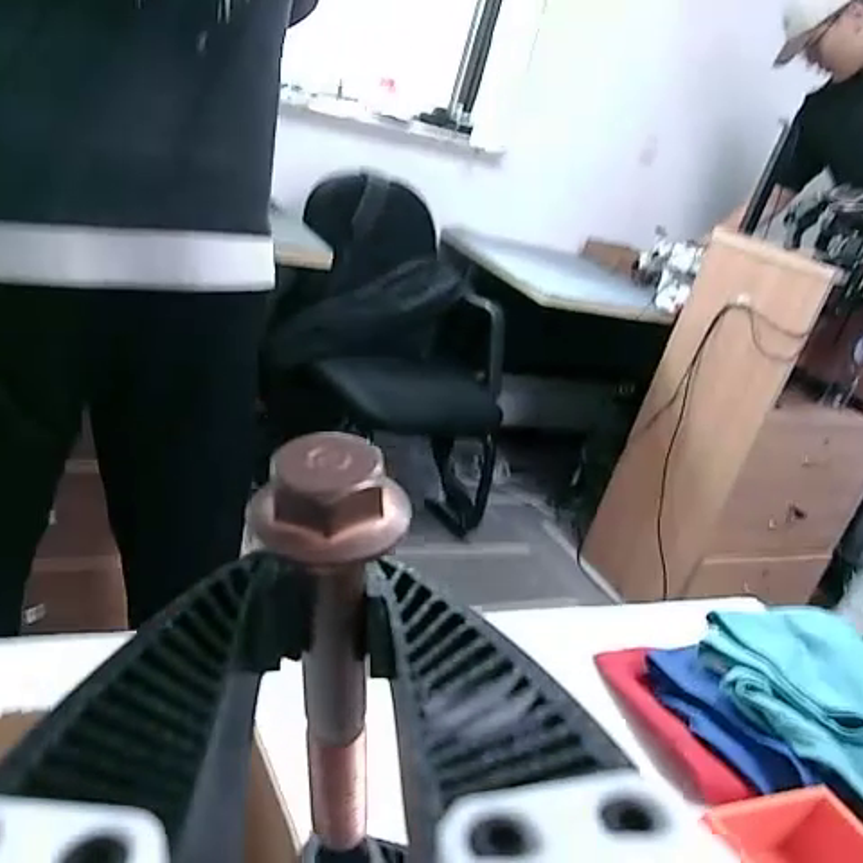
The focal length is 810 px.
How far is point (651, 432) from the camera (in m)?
2.129
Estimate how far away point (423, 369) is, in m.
2.252
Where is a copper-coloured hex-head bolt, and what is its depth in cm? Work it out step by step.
Pixel: (328, 511)
Edge pixels: (272, 472), (401, 536)
Apparent size = √((401 - 272)² + (536 - 472)²) = 144 px
True size ≈ 2.1 cm
Distance from the camera = focal length · true size / apparent size = 810 · 2.1 / 144 = 11.8 cm
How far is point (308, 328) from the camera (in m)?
2.139
